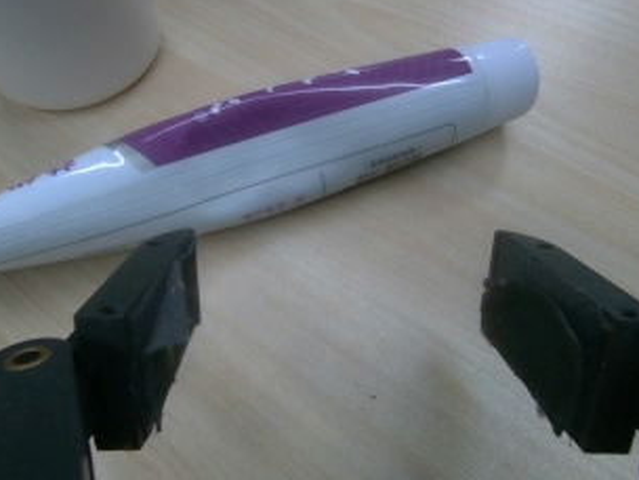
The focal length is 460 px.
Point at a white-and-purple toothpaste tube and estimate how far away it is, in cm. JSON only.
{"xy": [221, 167], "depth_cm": 13.1}
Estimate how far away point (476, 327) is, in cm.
12.9
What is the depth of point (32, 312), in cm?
13.6
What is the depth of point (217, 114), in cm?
13.0
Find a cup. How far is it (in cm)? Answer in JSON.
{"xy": [57, 32], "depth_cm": 14.7}
